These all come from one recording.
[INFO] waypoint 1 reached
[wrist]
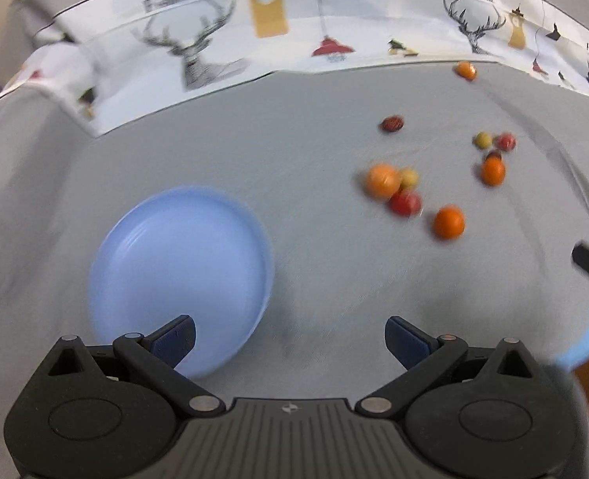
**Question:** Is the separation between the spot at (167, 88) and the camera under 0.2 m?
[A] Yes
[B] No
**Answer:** [B]

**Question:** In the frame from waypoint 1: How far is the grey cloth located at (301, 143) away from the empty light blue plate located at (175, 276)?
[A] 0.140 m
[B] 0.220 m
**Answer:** [B]

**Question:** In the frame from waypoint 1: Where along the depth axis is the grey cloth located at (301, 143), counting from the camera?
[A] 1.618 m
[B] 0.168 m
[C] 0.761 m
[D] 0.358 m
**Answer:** [D]

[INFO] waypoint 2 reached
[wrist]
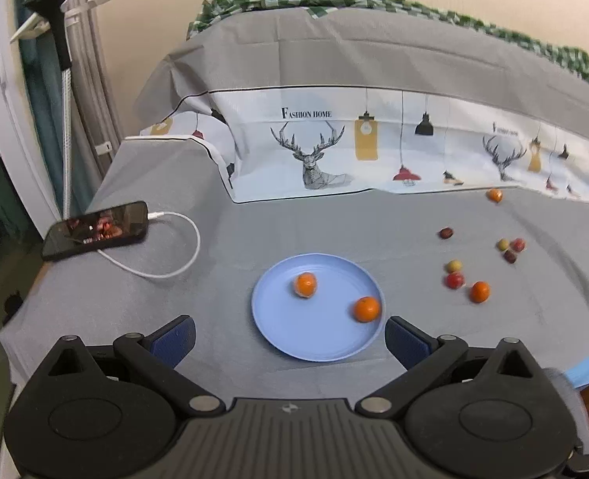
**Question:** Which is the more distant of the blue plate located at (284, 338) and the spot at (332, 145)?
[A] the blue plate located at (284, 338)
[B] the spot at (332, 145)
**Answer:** [B]

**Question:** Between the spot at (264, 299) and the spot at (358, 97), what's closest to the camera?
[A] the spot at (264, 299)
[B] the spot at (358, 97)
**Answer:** [A]

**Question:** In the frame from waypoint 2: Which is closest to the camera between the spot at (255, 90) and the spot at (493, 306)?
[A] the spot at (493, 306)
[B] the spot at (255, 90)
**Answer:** [A]

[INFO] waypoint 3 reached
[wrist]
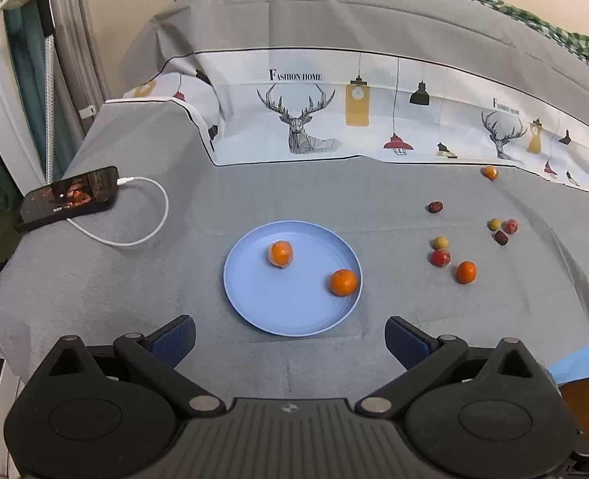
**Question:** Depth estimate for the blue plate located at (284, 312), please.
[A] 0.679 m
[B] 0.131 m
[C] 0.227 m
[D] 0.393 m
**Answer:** [D]

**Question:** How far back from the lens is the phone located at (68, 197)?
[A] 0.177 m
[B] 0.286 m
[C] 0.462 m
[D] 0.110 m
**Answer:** [B]

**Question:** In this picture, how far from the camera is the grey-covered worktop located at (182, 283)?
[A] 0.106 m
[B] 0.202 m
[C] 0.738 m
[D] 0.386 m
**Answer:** [D]

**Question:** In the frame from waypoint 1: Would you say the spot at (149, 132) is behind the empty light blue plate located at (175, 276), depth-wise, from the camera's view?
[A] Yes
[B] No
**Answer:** [A]

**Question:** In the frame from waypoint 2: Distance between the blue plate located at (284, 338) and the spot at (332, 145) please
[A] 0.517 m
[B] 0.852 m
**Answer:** [A]

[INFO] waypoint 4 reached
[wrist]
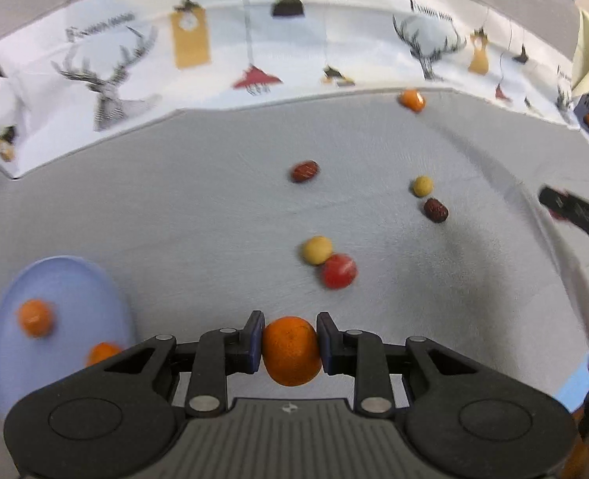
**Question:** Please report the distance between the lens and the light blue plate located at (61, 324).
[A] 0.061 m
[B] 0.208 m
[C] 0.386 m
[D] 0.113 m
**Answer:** [B]

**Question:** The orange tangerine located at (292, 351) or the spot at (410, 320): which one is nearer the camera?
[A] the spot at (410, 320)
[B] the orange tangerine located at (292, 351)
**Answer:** [B]

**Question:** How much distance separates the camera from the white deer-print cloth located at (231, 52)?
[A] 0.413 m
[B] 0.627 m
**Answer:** [A]

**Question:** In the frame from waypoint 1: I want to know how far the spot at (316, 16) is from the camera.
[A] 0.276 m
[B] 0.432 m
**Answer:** [B]

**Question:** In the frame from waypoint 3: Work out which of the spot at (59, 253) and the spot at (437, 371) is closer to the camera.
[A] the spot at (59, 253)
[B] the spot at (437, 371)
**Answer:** [B]

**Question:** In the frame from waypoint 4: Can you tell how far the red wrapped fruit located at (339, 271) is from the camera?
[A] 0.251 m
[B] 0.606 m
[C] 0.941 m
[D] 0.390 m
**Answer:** [A]

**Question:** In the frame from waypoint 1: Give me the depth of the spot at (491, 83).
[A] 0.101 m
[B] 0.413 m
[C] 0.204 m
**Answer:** [B]

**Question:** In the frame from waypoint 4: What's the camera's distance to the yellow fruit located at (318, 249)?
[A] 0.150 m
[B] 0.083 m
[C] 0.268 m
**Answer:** [C]

